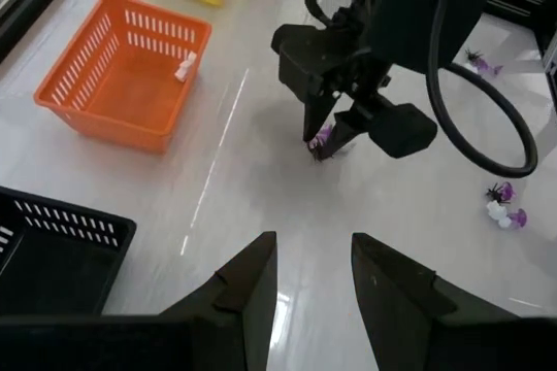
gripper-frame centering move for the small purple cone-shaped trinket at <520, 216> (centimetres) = 27.7 to the right; 11.5 down
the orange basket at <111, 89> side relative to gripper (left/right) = left
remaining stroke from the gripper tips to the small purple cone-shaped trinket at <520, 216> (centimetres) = 27.5
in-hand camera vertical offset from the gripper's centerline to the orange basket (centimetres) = 3.5 up
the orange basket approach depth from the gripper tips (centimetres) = 27.2
